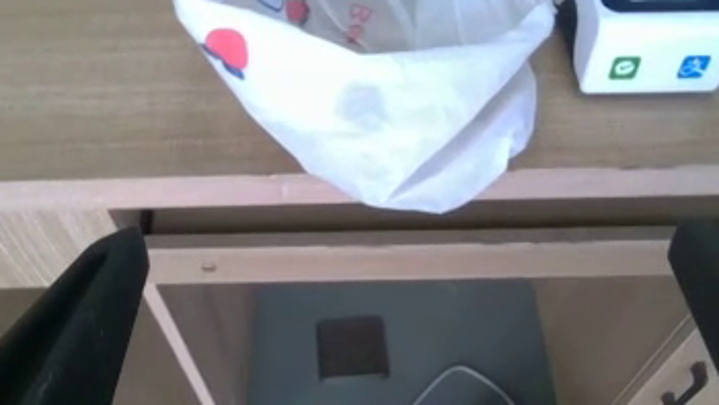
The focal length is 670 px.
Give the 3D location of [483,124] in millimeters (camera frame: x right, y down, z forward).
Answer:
(73, -45, 408)

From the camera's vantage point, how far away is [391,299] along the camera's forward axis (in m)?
1.176

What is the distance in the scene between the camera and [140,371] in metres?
0.961

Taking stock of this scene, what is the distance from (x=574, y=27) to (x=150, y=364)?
29.91 inches

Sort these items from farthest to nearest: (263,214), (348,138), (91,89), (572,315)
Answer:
1. (572,315)
2. (263,214)
3. (91,89)
4. (348,138)

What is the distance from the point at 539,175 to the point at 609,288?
0.469 meters

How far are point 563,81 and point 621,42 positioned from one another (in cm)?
4.8

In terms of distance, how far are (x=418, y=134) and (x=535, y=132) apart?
10.8 cm

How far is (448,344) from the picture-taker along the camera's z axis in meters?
1.117

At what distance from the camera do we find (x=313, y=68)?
35.4 centimetres

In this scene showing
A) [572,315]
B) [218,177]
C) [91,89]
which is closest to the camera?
[218,177]

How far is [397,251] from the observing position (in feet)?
1.699

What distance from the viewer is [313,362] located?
1.087 metres

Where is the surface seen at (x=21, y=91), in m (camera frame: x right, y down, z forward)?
(-0.230, -0.074, 0.462)

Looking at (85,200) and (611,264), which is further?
(611,264)

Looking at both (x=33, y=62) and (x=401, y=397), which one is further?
(x=401, y=397)

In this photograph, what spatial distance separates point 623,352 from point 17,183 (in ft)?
2.180

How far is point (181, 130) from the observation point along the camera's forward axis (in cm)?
44.1

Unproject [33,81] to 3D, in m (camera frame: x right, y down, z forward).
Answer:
(-0.224, -0.082, 0.469)

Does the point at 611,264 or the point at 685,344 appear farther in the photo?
the point at 685,344

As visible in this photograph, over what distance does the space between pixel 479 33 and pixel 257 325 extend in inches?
30.05

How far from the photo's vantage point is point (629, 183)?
0.437 meters

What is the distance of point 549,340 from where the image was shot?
1089mm
